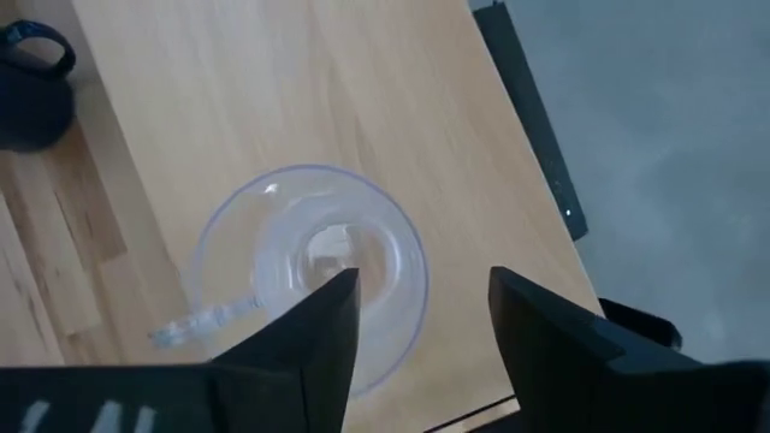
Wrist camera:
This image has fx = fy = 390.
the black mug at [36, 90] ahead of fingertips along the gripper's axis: 240mm
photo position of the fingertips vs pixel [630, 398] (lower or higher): higher
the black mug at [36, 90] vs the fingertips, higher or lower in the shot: higher
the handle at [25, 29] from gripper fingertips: 385mm
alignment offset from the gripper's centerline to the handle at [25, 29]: 294mm to the left, 86mm up
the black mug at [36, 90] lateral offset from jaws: 307mm to the left
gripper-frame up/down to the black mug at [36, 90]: 41mm up
